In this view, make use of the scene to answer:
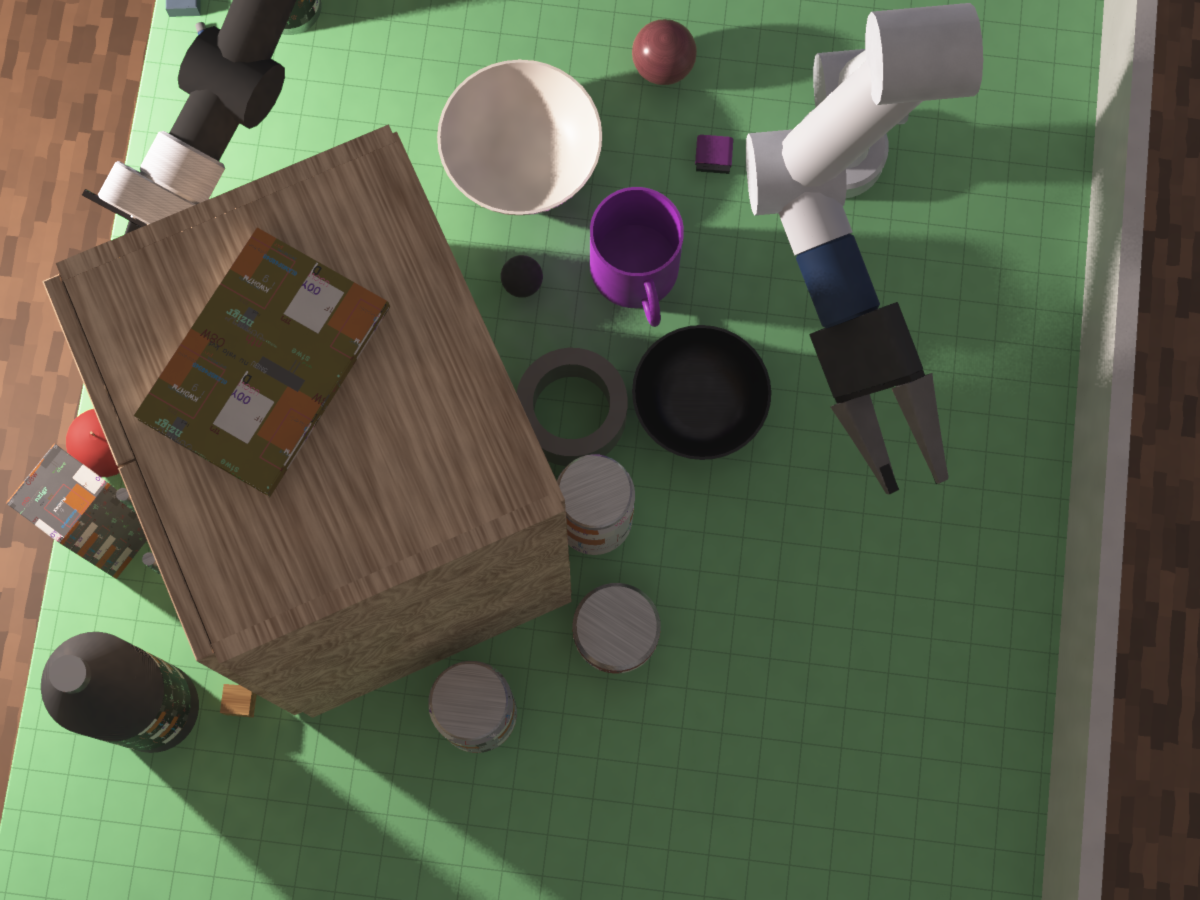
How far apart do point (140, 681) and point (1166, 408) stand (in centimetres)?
155.1

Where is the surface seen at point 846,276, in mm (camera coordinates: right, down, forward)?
(218, -153, 1678)

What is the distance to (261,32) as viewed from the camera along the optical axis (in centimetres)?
163.9

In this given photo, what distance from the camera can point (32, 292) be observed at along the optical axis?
263.4cm

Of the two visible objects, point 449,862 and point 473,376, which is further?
point 449,862

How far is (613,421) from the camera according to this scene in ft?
6.103

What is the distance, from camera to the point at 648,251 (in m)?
1.945

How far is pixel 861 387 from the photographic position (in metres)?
1.710

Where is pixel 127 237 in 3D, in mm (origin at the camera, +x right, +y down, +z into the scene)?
(-361, -162, 1452)

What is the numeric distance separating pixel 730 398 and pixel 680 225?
0.612ft

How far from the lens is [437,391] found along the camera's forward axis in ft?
4.680

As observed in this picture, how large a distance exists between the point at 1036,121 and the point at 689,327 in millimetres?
438

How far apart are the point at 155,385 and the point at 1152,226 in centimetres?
168.9

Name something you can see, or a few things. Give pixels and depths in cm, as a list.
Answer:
- ball [521,276]: 189.9 cm
- bowl [701,392]: 191.2 cm

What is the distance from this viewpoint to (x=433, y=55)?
6.547 feet

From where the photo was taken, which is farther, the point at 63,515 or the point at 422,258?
the point at 63,515

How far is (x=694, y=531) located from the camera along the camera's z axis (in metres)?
1.885

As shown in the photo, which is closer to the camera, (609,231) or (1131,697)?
(609,231)
